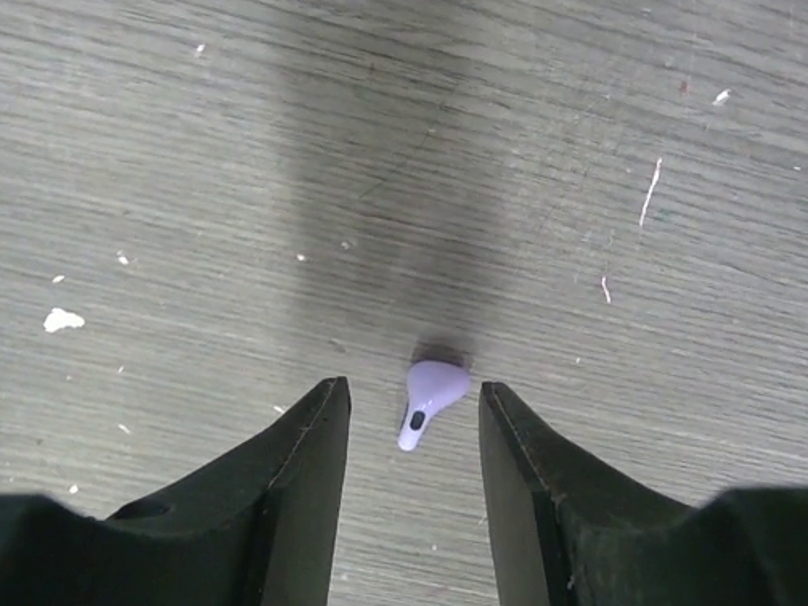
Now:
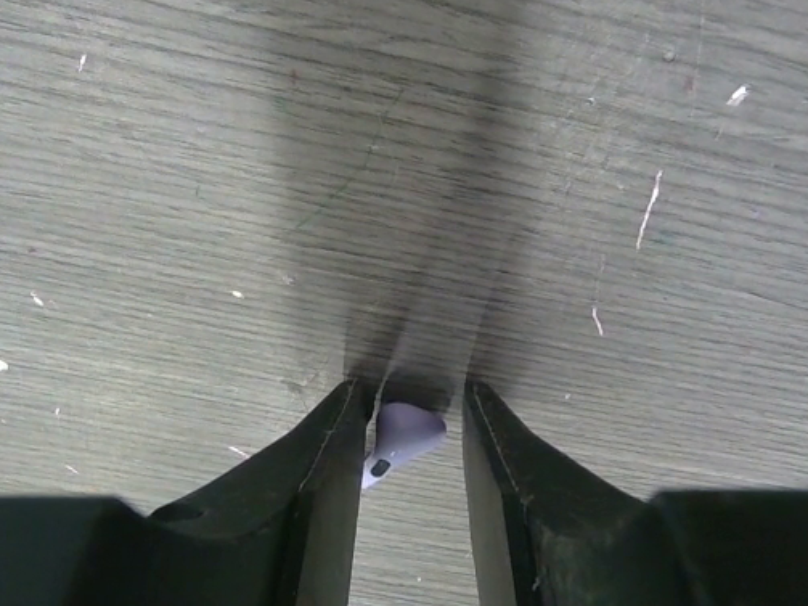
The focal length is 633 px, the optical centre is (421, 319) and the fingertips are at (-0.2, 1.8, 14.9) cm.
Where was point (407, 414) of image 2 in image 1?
[439, 372]
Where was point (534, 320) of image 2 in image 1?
[552, 287]
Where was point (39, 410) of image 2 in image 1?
[104, 367]
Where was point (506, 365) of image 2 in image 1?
[527, 329]
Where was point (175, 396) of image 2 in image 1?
[232, 354]
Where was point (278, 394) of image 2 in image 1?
[324, 354]
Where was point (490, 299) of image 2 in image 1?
[517, 267]
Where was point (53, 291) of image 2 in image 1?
[139, 251]
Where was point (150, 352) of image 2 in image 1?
[215, 311]
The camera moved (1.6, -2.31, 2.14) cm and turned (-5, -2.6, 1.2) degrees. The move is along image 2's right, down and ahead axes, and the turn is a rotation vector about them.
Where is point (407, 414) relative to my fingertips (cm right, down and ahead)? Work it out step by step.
Same point in image 1: (439, 372)
Lens distortion: small
Corrected for the turn = (439, 372) rotated by (5, 2.6, -1.2) degrees = (468, 316)
Disparity in y = 316 - 414 = -98 px
Pixels from centre = 316 - 319 = -3 px
Depth = (focal length · move down - pixels from centre · move ahead) / disparity = (633 · (-2.31) - (-3) · 2.14) / (-98) = (-1462.23 - (-6.42)) / (-98) = -1455.81 / (-98) = 14.9 cm
Right of the camera = (x - centre x) · depth / focal length = (407 - 421) · 14.9 / 633 = -0.3 cm
Down from the camera = (y - centre y) · depth / focal length = (414 - 319) · 14.9 / 633 = 2.2 cm
From the fingertips = (right, down, depth) - fingertips = (-0.3, 2.2, 14.9) - (-0.2, 1.8, 14.9) = (-0.1, 0.4, 0.0) cm
Is that point where the fingertips would close? yes
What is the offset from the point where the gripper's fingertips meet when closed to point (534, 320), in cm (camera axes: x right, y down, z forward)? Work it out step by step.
Same point in image 1: (552, 287)
Lens distortion: small
Corrected for the turn = (552, 287) rotated by (5, 2.6, -1.2) degrees = (582, 227)
Disparity in y = 227 - 320 = -93 px
Pixels from centre = 227 - 319 = -92 px
Depth = (focal length · move down - pixels from centre · move ahead) / disparity = (633 · (-2.31) - (-92) · 2.14) / (-93) = (-1462.23 - (-196.88)) / (-93) = -1265.35 / (-93) = 13.6 cm
Right of the camera = (x - centre x) · depth / focal length = (534 - 421) · 13.6 / 633 = 2.4 cm
Down from the camera = (y - centre y) · depth / focal length = (320 - 319) · 13.6 / 633 = 0.0 cm
From the fingertips = (right, down, depth) - fingertips = (2.4, 0.0, 13.6) - (-0.2, 1.8, 14.9) = (2.6, -1.8, -1.3) cm
Is that point where the fingertips would close? no
